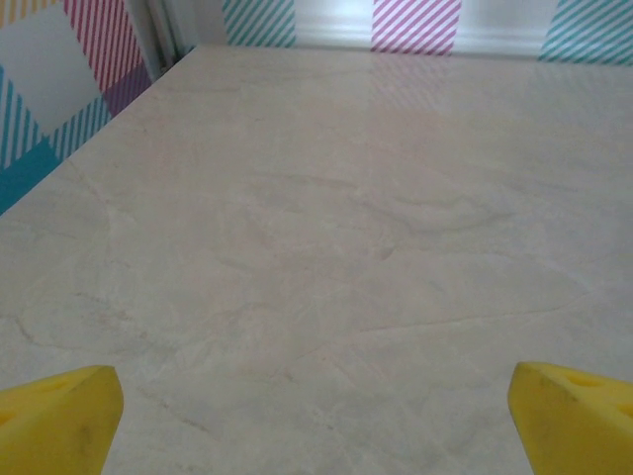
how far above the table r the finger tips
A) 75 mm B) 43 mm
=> A
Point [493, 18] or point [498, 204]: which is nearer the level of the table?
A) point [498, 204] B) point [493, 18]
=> A
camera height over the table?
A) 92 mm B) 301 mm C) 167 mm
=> C
